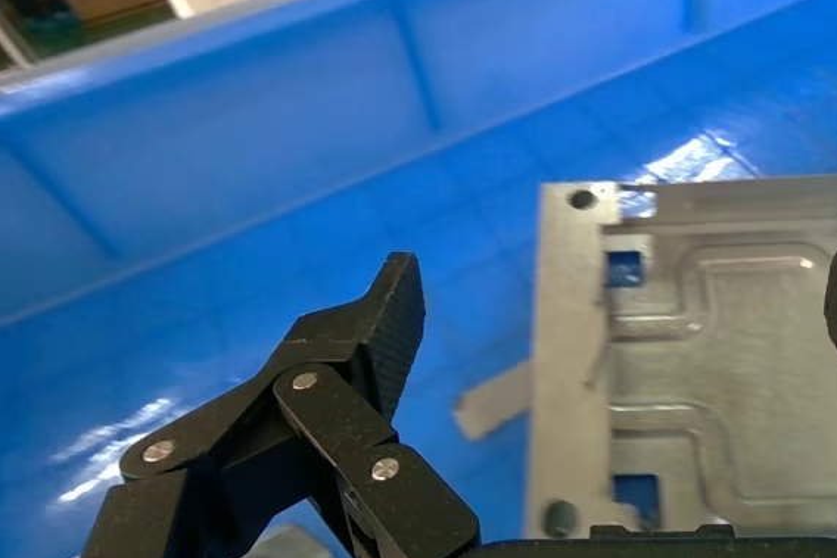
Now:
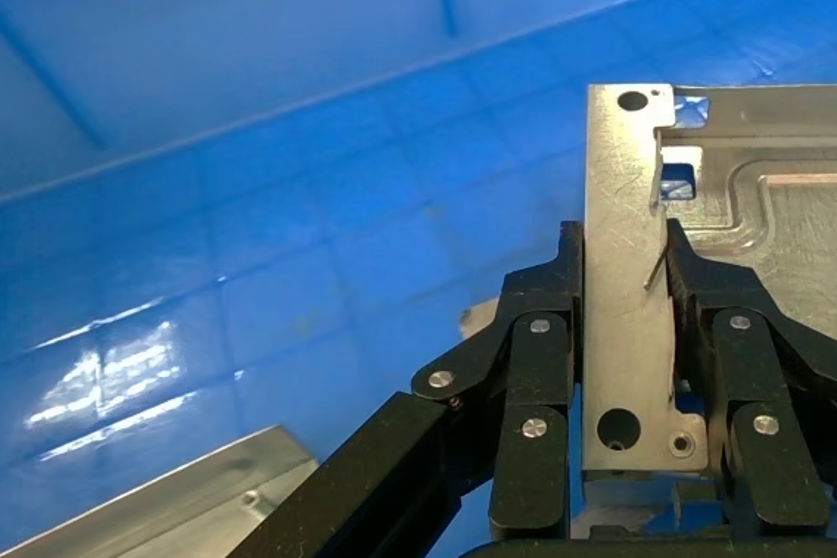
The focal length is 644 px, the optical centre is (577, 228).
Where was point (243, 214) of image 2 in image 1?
[248, 314]
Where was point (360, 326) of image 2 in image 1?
hidden
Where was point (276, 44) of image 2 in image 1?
[271, 153]
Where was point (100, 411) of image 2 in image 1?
hidden
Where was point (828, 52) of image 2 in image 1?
[783, 123]
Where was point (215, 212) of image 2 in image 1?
[221, 314]
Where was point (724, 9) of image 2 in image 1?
[685, 86]
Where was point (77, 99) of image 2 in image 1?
[89, 218]
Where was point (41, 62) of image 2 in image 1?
[57, 189]
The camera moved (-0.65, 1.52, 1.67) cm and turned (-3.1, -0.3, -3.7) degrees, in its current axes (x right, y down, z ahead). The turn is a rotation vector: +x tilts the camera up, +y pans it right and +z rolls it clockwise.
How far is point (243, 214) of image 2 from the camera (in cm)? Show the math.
Same point in image 1: (248, 314)
Lens distortion: small
With the camera's turn undone = (248, 314) rotated by (3.1, 0.3, 3.7) degrees = (250, 258)
Parallax in y = 258 - 214 = 44 px
Pixels from centre = 258 - 228 = 30 px
Depth = (focal length * move down - pixels from centre * move ahead) / parallax = (644 * 1.52 - 30 * 1.67) / 44 = (978.88 - 50.1) / 44 = 928.78 / 44 = 21.1 cm
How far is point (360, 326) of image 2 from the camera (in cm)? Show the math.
Same point in image 1: hidden, so can't triangulate
Depth by eye ~ 17.8 cm
